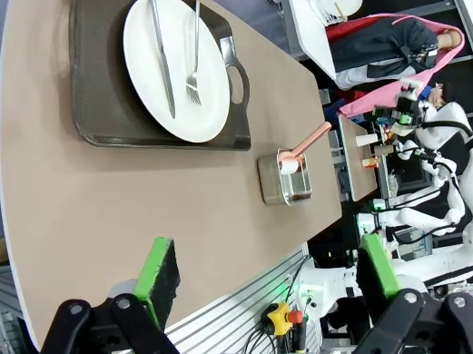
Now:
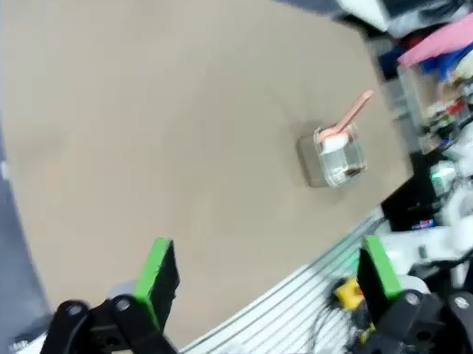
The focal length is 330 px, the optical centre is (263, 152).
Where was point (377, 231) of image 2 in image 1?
[304, 264]
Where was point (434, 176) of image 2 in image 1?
[359, 224]
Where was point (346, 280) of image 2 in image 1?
[277, 306]
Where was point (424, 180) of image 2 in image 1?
[349, 226]
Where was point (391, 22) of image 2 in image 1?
[339, 73]
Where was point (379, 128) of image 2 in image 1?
[322, 165]
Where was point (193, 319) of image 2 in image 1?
hidden
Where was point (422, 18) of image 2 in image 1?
[370, 73]
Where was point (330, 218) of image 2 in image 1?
[278, 237]
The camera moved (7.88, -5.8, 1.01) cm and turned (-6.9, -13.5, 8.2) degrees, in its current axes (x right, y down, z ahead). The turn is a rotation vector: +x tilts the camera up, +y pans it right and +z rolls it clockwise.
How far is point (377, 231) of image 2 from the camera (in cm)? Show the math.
Same point in image 1: (304, 264)
Lens distortion: too large to triangulate
Depth ~ 114.1 cm
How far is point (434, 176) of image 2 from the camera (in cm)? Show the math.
Same point in image 1: (359, 224)
Lens distortion: too large to triangulate
Depth ~ 188.9 cm
